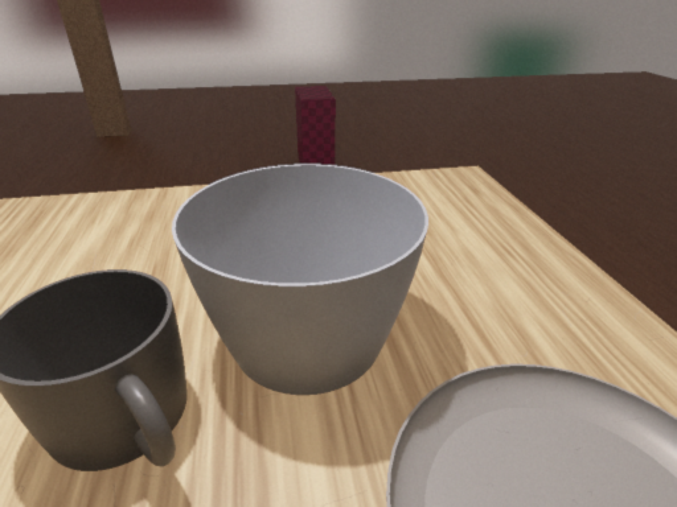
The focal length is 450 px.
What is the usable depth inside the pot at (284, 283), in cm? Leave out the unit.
9

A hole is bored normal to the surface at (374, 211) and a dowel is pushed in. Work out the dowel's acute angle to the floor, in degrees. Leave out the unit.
9

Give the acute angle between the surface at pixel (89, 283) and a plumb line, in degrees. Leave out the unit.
1

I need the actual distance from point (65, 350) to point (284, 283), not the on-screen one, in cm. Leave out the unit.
14

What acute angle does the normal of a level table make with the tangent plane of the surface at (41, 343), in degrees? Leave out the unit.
3

